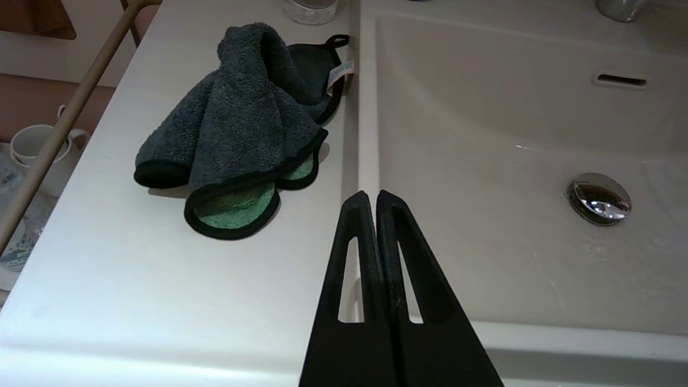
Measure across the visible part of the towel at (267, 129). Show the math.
Real span ≈ 11.9 cm
Opposite edges: (200, 80), (318, 167)
Apparent span = sqrt((318 - 200)^2 + (167 - 80)^2) = 147 px
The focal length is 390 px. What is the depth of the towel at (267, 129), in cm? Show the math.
Distance from the camera = focal length * real span / apparent span = 390 * 11.9 / 147 = 31.6 cm
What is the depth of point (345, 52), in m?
0.450
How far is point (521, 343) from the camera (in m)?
0.221
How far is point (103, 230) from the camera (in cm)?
30.4
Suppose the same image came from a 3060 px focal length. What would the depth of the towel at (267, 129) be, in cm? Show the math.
Distance from the camera = focal length * real span / apparent span = 3060 * 11.9 / 147 = 247.7 cm
